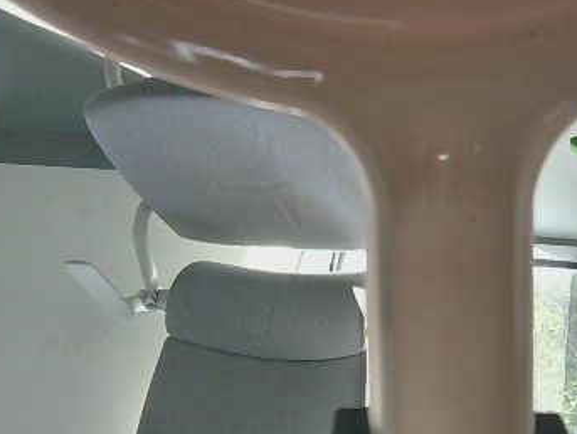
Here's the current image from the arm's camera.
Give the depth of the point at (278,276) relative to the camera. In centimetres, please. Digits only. 153.6
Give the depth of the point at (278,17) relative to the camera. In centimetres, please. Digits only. 16.0
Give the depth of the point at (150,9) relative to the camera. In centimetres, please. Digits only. 14.9
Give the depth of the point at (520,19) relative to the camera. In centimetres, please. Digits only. 15.2
